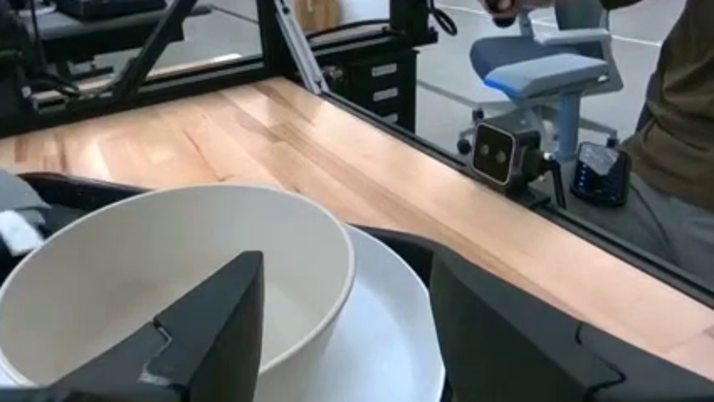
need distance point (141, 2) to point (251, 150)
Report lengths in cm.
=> 54.1 centimeters
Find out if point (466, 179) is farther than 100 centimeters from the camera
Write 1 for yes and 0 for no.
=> 0
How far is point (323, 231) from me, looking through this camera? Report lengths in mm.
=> 298 millimeters
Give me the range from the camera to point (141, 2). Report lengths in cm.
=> 91.2 centimeters
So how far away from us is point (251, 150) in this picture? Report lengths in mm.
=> 551 millimeters
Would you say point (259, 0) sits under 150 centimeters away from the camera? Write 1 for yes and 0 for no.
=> 1
